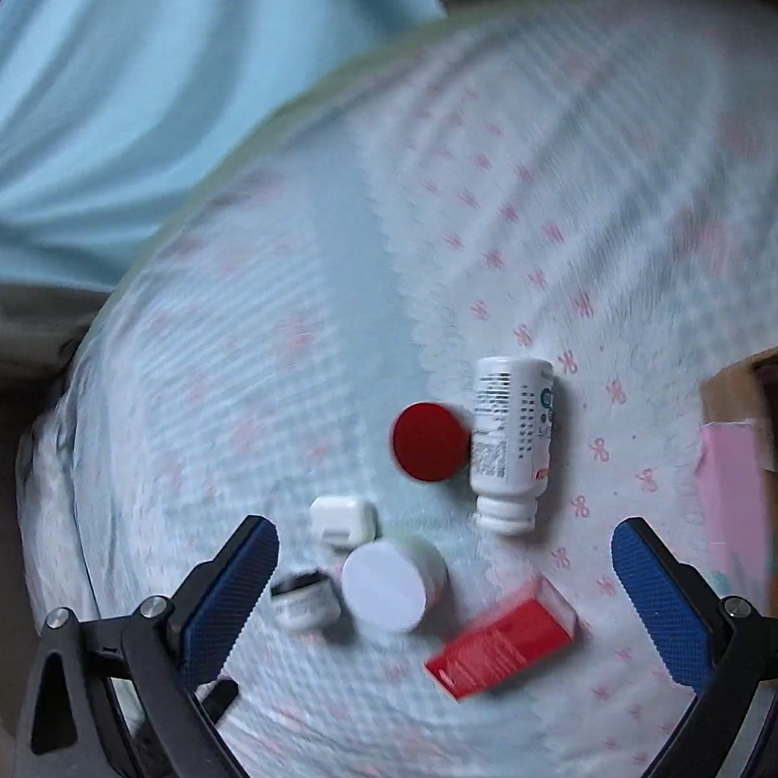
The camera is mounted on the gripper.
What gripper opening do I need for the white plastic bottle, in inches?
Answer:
1.9
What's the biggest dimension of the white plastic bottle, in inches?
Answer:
4.3
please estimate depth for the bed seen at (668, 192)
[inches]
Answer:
8.8
